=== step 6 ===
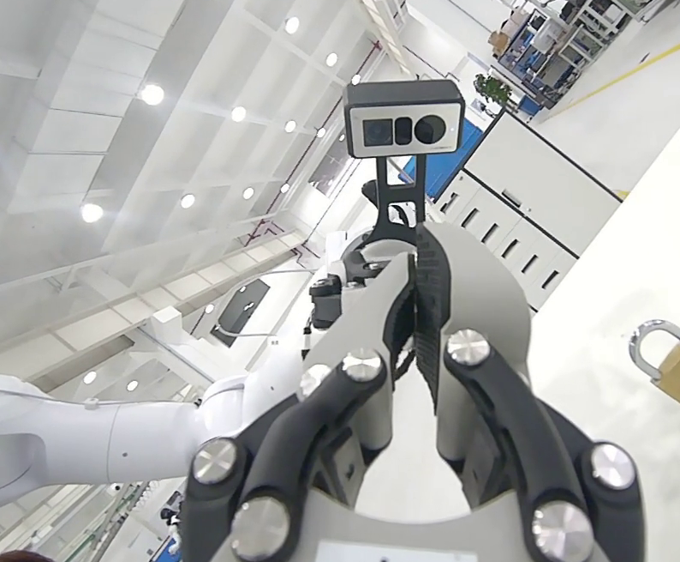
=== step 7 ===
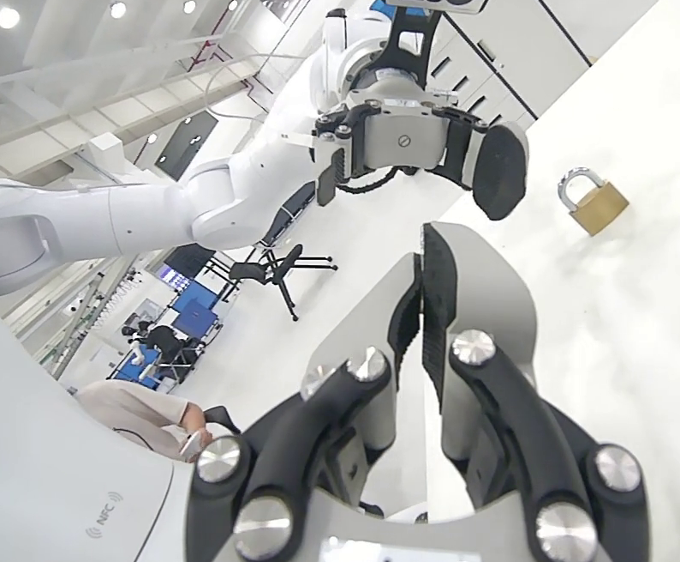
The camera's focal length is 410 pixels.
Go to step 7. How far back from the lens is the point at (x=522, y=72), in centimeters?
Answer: Roughly 187 cm.
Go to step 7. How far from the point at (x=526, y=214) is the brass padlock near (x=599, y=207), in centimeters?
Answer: Roughly 13 cm.
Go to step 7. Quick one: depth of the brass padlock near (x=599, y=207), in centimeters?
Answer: About 33 cm from the camera.
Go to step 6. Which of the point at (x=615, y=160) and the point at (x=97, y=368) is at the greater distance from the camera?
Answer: the point at (x=97, y=368)
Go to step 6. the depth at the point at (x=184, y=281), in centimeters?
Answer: Approximately 606 cm.
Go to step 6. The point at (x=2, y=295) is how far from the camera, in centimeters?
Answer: Approximately 406 cm.
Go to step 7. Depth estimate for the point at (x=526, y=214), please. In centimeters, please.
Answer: Looks like 46 cm.
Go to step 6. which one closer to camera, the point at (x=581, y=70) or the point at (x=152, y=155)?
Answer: The point at (x=152, y=155) is nearer.
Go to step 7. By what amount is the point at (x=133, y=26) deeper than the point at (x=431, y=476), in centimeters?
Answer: The gap is 440 cm.
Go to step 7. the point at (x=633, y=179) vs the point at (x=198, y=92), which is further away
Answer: The more distant is the point at (x=198, y=92).
